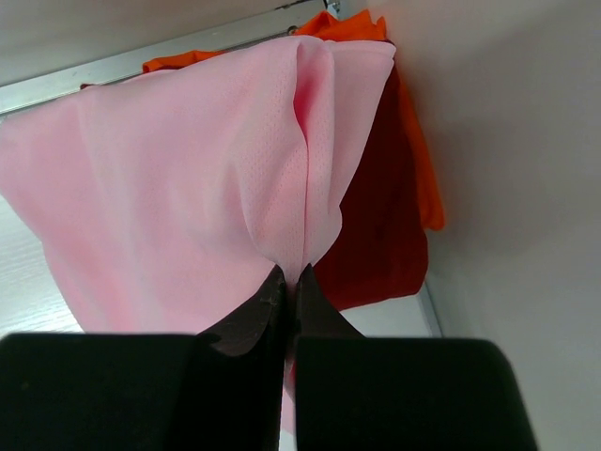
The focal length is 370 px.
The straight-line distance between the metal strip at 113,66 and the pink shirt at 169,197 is 205 mm.
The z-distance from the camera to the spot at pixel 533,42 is 152 mm.
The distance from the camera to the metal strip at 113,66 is 309 mm.
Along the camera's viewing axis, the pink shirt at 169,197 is 176 mm out.
